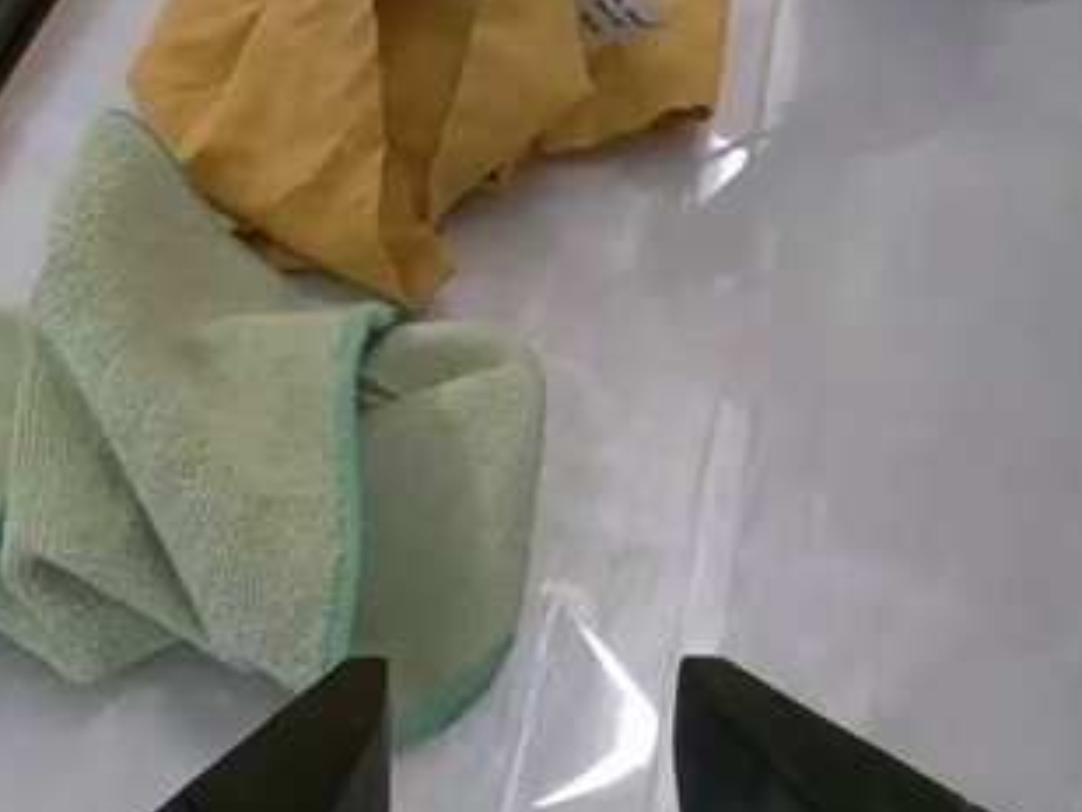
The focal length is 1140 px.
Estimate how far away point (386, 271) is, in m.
0.382
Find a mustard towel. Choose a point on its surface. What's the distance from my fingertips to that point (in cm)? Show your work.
Where the fingertips would meet: pixel (547, 716), depth ≈ 11.0 cm
Mustard towel: pixel (376, 64), depth ≈ 35.9 cm
Forward = object depth − fingertip depth = 35.9 − 11.0 = 24.9 cm
Right of the fingertips ≈ -3.1 cm
Down from the fingertips ≈ -16.3 cm
Total distance = √(forward² + right² + down²) = √(24.9² + (-3.1)² + (-16.3)²) = 29.9 cm
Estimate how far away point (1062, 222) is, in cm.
43.4
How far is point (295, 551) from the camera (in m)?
0.305
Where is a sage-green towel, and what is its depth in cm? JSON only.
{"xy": [190, 456], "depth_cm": 29.7}
